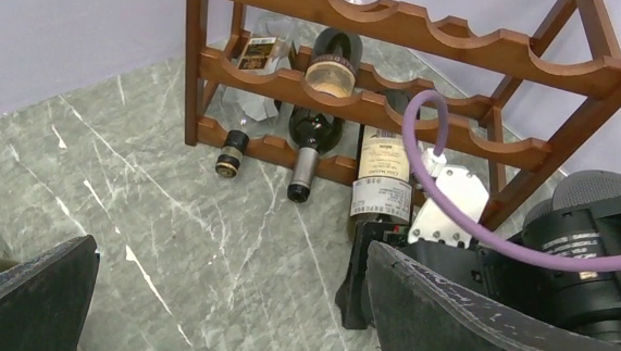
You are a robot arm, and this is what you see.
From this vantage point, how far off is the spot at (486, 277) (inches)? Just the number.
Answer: 12.1
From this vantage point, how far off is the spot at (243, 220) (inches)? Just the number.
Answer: 22.8
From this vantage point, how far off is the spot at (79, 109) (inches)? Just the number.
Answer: 24.8
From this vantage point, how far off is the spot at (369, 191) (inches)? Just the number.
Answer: 21.7
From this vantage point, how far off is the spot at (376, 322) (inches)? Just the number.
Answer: 5.5
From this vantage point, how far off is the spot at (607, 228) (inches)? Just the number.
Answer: 11.3
